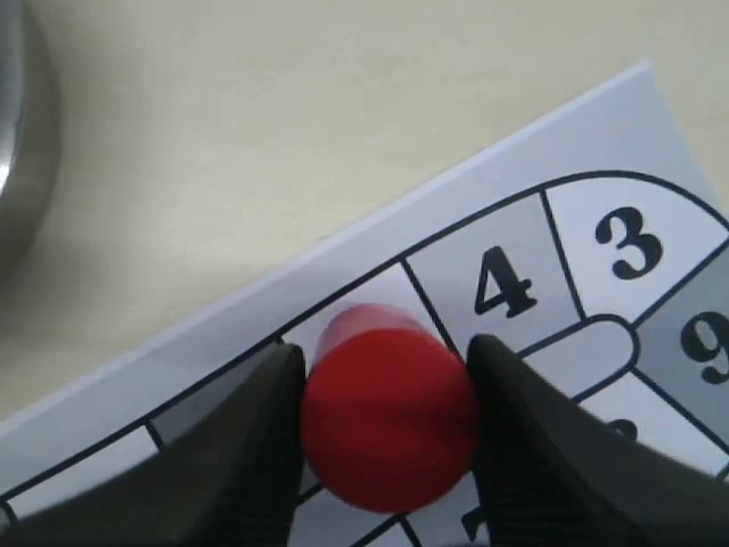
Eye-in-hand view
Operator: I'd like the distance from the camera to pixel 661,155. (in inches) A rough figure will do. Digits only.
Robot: 7
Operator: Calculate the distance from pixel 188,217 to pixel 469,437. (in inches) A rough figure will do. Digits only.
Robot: 5
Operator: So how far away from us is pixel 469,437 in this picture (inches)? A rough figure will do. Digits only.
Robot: 4
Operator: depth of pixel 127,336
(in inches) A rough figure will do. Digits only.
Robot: 7
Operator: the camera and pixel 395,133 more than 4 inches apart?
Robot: Yes.
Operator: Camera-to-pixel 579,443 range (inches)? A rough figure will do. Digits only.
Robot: 3
